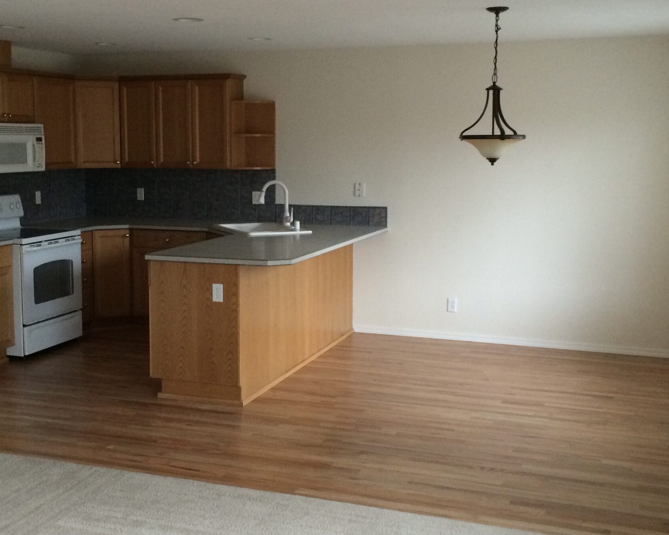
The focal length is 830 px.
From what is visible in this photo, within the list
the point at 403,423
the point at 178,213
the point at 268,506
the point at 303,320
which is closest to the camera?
the point at 268,506

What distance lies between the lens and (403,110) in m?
6.50

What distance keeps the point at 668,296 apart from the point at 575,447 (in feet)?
7.26

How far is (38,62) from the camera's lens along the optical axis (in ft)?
22.4

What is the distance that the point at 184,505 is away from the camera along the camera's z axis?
354cm

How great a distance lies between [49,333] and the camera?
6086 millimetres

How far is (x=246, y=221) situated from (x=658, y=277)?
328 centimetres

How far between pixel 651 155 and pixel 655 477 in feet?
9.19

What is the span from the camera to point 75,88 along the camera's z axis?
22.5 ft

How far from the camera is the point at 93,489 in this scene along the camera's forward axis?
369cm

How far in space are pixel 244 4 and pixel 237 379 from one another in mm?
2125

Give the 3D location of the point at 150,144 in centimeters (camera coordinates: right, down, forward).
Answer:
(-156, -104, 701)

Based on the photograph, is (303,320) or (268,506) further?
(303,320)

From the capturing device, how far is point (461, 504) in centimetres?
358

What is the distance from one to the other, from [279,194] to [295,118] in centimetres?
65

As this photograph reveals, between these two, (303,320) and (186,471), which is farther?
(303,320)

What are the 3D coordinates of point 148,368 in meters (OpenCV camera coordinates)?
(-1.28, 0.69, 5.71)

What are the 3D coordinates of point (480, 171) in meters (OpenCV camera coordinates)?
(1.11, -0.73, 6.34)

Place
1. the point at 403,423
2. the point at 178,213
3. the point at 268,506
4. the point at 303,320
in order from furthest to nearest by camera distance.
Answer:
the point at 178,213, the point at 303,320, the point at 403,423, the point at 268,506

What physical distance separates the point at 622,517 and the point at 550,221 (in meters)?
3.10

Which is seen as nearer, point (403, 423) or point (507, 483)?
point (507, 483)

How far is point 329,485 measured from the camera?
3.77 metres

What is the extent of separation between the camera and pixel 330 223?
6.82m
